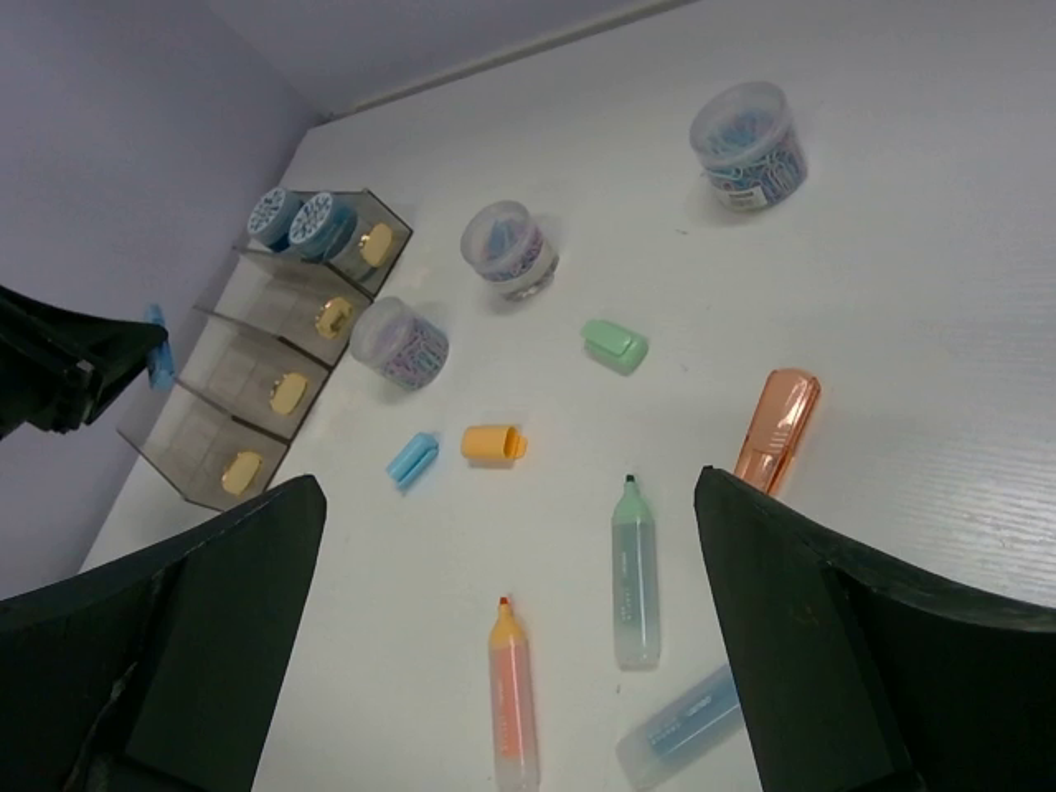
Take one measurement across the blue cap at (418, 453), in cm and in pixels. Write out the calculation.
Real size ≈ 4.3 cm
Edges: (393, 479), (435, 437)
Size in the image = √((435 − 393)² + (479 − 437)²) = 59 px
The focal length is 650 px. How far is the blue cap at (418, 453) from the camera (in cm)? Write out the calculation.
Distance = focal length × real size / size in the image = 650 × 4.3 / 59 = 47.4 cm
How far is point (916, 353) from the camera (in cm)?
32.0
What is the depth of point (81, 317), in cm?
47.2
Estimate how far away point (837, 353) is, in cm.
34.3
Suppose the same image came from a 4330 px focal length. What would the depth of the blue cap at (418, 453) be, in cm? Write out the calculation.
Distance = focal length × real size / size in the image = 4330 × 4.3 / 59 = 315.6 cm
